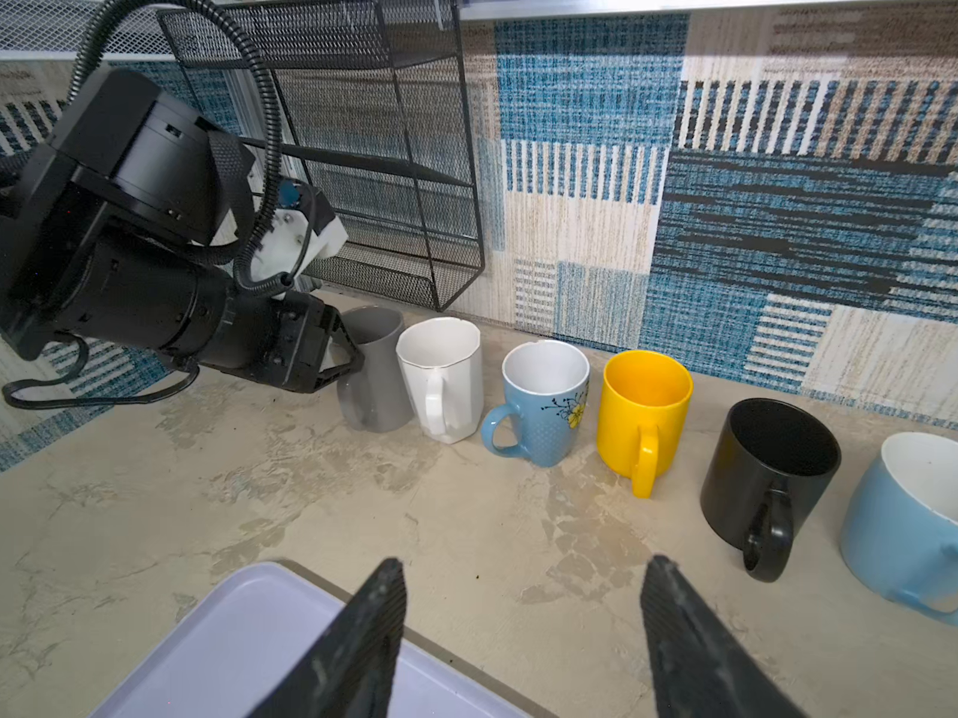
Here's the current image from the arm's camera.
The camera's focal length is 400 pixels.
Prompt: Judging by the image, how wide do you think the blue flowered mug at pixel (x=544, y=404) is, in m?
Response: roughly 0.077 meters

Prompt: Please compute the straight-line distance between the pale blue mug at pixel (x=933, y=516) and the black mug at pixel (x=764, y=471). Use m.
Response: They're about 0.094 meters apart.

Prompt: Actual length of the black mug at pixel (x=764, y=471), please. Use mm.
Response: It's 124 millimeters long.

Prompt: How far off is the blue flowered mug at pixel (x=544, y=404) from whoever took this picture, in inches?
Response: The camera is 14.2 inches from the blue flowered mug at pixel (x=544, y=404).

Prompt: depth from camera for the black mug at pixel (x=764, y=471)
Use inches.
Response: 11.8 inches.

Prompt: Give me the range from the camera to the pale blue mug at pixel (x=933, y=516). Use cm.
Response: That's 25.8 centimeters.

